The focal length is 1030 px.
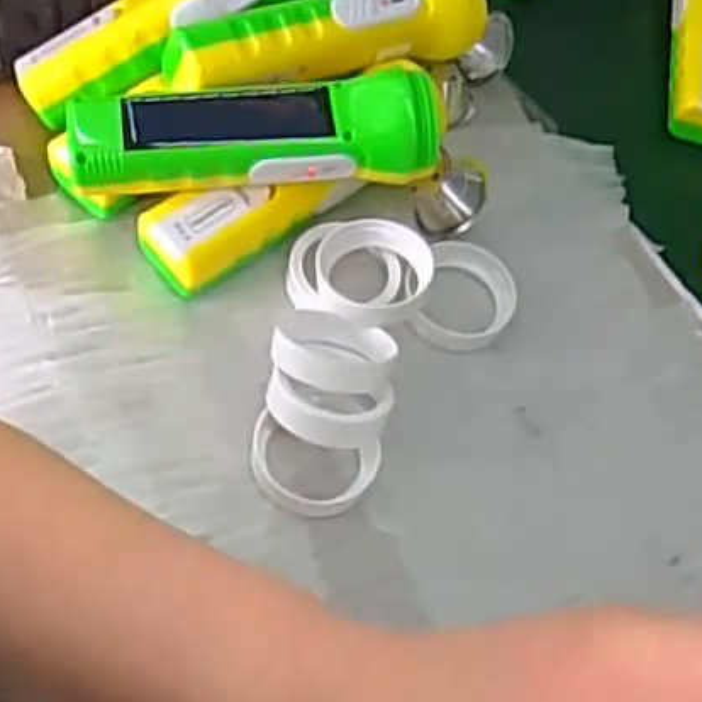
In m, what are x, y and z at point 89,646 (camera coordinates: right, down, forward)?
(-0.065, 0.073, 0.260)

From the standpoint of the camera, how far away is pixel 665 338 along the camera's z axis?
1.609ft

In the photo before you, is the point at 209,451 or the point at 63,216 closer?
the point at 209,451

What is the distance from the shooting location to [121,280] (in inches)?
18.42

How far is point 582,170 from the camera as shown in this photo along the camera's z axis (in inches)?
21.37

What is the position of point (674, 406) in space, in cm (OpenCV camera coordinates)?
(14.5, 2.4, 46.9)

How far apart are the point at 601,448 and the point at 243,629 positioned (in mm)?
249

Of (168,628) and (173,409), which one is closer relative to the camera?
(168,628)

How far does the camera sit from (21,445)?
1.038 ft

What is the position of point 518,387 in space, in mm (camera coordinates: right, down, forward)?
(76, 16, 474)

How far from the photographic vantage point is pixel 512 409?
1.535 feet

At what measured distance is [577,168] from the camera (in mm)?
543

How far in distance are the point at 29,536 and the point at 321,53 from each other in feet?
0.924

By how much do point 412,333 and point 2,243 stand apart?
19.3 cm

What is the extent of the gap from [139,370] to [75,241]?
0.245 ft

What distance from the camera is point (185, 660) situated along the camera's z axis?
0.827 feet

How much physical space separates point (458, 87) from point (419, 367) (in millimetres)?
170

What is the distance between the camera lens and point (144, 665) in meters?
0.255

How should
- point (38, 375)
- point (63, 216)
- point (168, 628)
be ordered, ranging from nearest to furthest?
point (168, 628), point (38, 375), point (63, 216)

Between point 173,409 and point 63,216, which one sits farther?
point 63,216

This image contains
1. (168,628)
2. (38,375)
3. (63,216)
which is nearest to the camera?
(168,628)

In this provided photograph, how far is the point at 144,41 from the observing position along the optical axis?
0.479m

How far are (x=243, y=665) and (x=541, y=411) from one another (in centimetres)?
25.4
